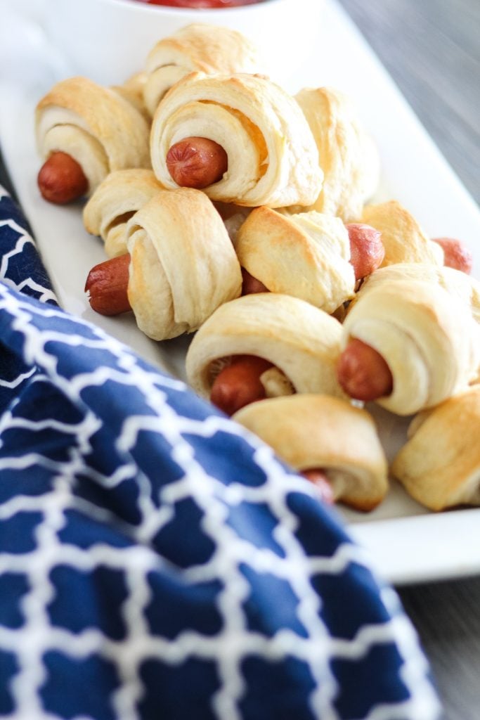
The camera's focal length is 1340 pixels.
[INFO] camera range to the crescent roll dough at x=242, y=138: 18.1 inches.
[INFO] the spot at x=466, y=342 range from camera: 16.0 inches.
[INFO] the browned sausage tip at x=363, y=372 depth from viewpoint: 15.8 inches.
[INFO] nearer item, the spot at x=213, y=614 vs the spot at x=24, y=247: The spot at x=213, y=614.
